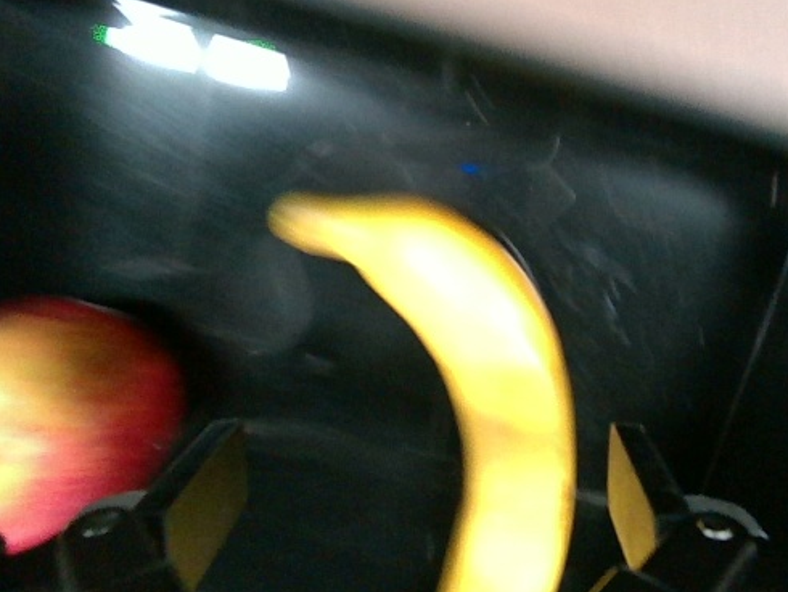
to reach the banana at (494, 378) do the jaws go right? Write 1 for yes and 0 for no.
1
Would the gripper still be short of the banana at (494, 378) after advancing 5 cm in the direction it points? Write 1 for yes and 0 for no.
0
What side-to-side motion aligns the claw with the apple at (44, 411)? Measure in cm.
10.9 cm left
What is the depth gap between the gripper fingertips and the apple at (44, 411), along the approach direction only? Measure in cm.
approximately 1.0 cm
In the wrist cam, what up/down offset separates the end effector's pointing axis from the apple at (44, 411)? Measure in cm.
0.8 cm up
